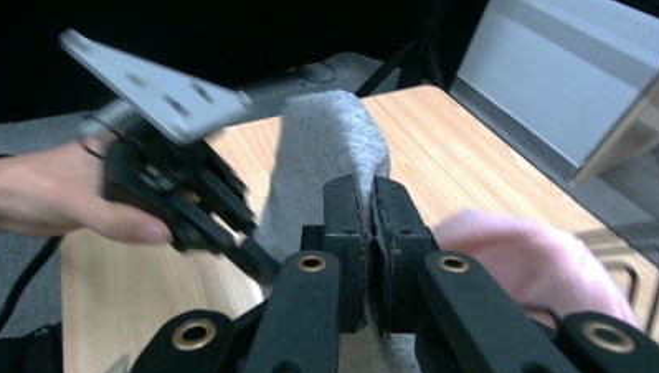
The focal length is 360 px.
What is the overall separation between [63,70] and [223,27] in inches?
22.75

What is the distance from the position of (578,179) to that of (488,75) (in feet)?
1.90

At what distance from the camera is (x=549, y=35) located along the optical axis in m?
1.31

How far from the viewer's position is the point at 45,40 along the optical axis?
1.15 m

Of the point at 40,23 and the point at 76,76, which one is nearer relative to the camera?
the point at 40,23

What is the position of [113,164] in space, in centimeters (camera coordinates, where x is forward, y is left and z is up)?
(20.7, 12.5, 1.3)

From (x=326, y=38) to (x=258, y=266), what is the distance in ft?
5.09

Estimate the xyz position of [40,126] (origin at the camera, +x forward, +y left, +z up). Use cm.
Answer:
(137.1, 111.0, 23.2)

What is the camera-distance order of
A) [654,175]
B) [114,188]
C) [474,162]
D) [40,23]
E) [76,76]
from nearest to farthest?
[114,188]
[474,162]
[40,23]
[76,76]
[654,175]

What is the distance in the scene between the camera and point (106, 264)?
0.36 m

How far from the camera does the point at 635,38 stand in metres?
1.09

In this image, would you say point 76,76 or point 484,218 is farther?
point 76,76

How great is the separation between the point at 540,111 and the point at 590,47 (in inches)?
11.38

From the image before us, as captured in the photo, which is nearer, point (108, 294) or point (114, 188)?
point (114, 188)

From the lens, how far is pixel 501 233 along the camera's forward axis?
197 mm

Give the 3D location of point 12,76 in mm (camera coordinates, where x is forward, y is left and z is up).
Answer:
(1188, 1055, 366)

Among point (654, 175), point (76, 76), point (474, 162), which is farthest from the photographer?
point (654, 175)

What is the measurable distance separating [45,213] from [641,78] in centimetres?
149.5

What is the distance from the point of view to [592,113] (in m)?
1.26

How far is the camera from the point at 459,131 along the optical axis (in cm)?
56.9

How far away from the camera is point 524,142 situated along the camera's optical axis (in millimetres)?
1516

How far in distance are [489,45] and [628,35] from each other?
0.52 metres

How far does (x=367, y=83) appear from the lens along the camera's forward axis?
1.50m
